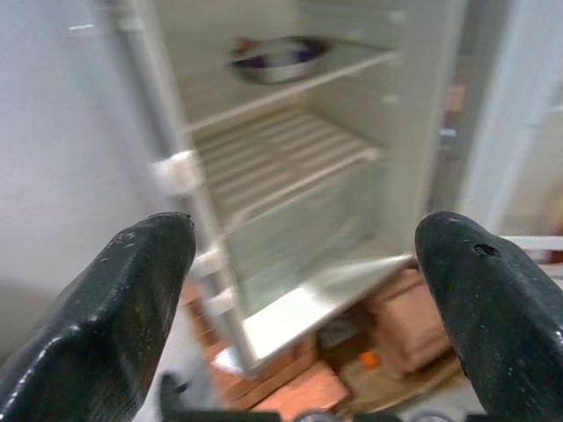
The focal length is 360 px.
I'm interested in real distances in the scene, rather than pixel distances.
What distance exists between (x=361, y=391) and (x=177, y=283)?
2.832 ft

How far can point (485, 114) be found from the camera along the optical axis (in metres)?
0.524

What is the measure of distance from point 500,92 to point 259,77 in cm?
33.2

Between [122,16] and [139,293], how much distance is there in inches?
10.73

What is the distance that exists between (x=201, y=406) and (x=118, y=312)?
90.0 centimetres

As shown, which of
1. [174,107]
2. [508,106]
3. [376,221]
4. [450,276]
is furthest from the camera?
[376,221]

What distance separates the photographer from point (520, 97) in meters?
0.452

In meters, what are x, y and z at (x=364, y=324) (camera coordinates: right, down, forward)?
(0.193, 0.295, 0.898)

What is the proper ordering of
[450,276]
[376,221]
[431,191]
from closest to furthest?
1. [450,276]
2. [431,191]
3. [376,221]

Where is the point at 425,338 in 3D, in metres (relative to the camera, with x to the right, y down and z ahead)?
(0.287, 0.273, 0.744)

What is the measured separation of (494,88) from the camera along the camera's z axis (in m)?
0.494

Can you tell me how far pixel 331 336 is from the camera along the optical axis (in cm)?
92.1

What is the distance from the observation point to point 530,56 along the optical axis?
0.426 meters

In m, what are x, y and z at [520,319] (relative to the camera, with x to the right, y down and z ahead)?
(0.040, 0.019, 0.061)

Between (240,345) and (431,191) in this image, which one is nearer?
(240,345)

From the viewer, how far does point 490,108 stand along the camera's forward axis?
51.2cm

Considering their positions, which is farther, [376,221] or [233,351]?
[376,221]

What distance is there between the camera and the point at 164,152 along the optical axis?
0.339 meters

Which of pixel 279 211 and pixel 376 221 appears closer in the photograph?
pixel 279 211

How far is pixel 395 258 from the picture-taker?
0.792 m

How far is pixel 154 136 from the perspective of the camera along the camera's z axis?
327 millimetres

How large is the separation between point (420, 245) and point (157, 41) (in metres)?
0.285

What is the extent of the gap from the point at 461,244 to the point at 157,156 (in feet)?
1.018
